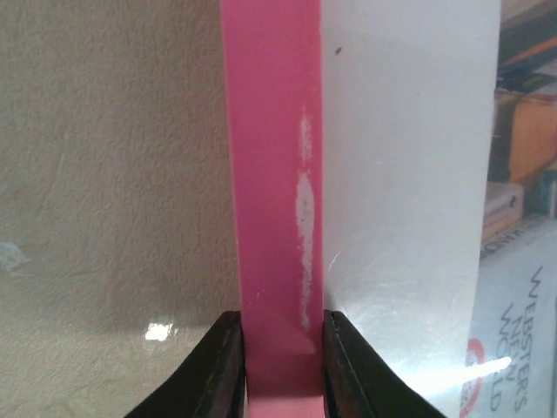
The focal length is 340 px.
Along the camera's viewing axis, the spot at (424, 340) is 4.4 inches out.
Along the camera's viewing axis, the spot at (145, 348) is 4.0 inches out.
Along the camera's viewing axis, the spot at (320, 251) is 3.1 inches out.
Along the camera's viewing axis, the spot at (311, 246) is 3.1 inches out.
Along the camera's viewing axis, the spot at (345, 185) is 3.8 inches out.
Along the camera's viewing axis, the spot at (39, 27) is 3.2 inches out.
